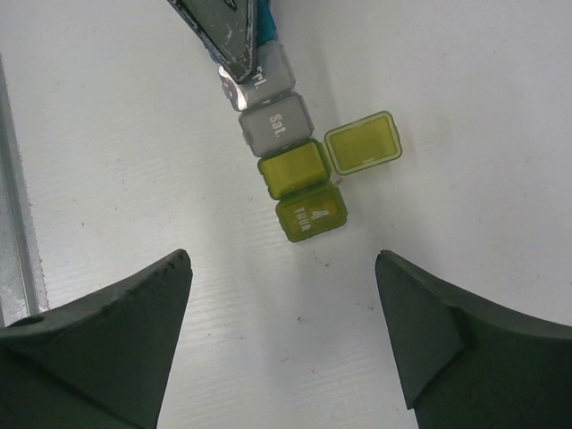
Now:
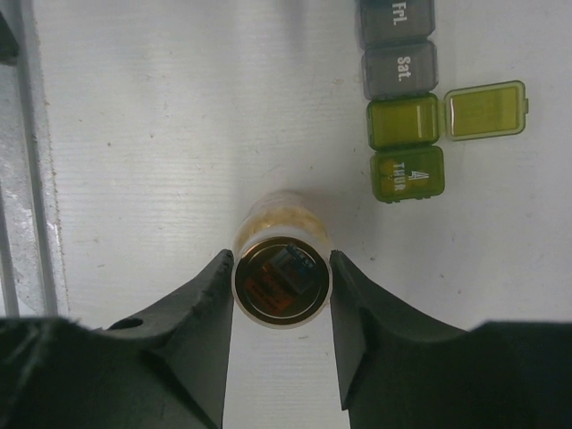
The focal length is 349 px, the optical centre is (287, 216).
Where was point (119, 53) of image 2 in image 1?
[82, 151]
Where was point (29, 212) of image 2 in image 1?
[22, 301]
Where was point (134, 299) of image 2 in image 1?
hidden
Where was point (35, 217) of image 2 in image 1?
[28, 305]
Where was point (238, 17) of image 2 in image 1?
[167, 101]
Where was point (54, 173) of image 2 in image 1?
[41, 260]
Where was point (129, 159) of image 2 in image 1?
[100, 232]
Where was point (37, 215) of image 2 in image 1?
[29, 303]
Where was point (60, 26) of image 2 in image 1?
[36, 144]
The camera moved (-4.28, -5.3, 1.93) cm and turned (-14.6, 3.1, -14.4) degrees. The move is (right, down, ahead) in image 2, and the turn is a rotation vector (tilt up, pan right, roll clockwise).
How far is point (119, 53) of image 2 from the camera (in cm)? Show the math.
In image 1: (82, 151)
Lens distortion: small
Without the rotation = (82, 151) rotated by (14.6, -3.1, 14.4) degrees = (70, -13)
Shift in y = -13 - 53 = -66 px
Pixels from centre = -13 - 216 = -229 px
Depth = (focal length * move down - pixels from centre * move ahead) / shift = (349 * (-5.3) - (-229) * 1.93) / (-66) = (-1849.7 - (-441.97)) / (-66) = -1407.73 / (-66) = 21.3 cm
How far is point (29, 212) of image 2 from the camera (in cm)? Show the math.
In image 1: (22, 301)
Lens distortion: small
Without the rotation = (22, 301) rotated by (14.6, -3.1, 14.4) degrees = (-10, 140)
Shift in y = 140 - 212 = -72 px
Pixels from centre = 140 - 216 = -76 px
Depth = (focal length * move down - pixels from centre * move ahead) / shift = (349 * (-5.3) - (-76) * 1.93) / (-72) = (-1849.7 - (-146.68)) / (-72) = -1703.02 / (-72) = 23.7 cm
